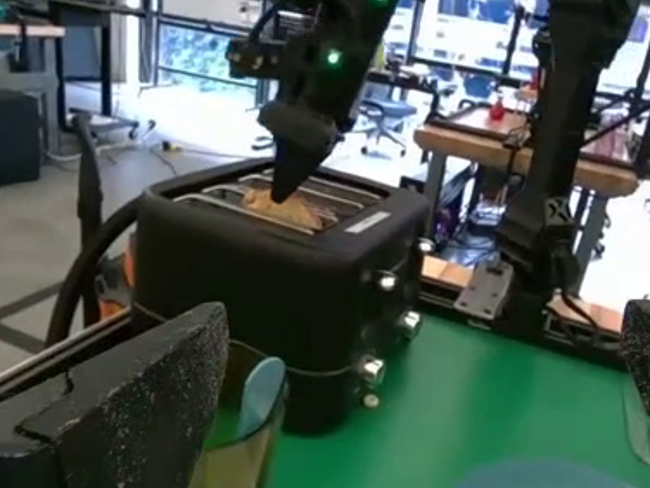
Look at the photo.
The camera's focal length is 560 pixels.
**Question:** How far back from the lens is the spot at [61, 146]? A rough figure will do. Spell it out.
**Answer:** One hundred fifty-five inches.

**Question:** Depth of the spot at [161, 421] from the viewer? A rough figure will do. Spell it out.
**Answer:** Three inches.

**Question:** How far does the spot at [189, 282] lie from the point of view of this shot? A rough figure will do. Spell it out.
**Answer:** Nineteen inches.

